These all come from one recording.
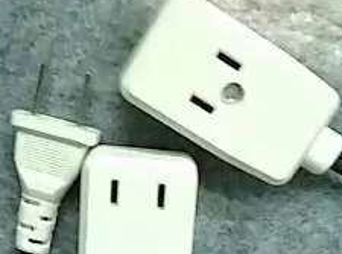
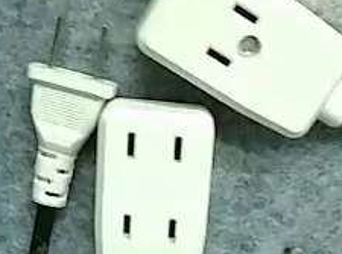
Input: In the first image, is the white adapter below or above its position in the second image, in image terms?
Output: Below.
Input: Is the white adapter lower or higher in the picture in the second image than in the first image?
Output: Higher.
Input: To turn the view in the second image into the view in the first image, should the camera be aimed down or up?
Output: Up.
